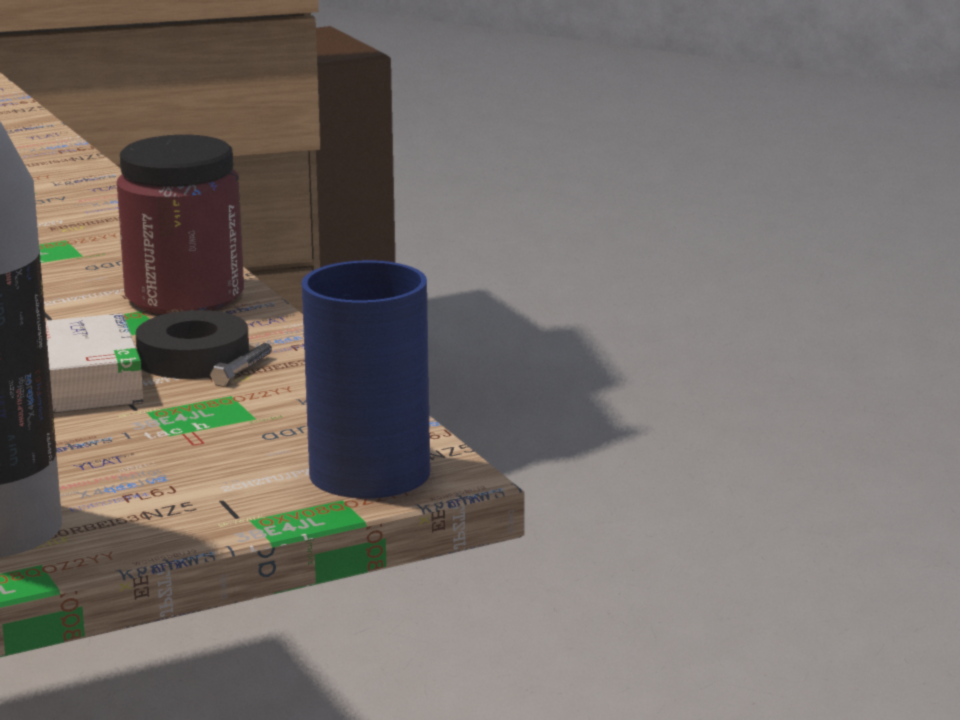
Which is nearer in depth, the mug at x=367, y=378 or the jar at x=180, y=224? It's the mug.
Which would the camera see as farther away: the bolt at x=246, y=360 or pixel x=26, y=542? The more distant is the bolt at x=246, y=360.
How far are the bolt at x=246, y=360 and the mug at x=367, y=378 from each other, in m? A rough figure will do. My estimate is 0.2 metres.
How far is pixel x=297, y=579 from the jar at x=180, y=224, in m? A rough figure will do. Straight line: 0.4 metres.
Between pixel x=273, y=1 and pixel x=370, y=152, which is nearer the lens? That would be pixel x=273, y=1.
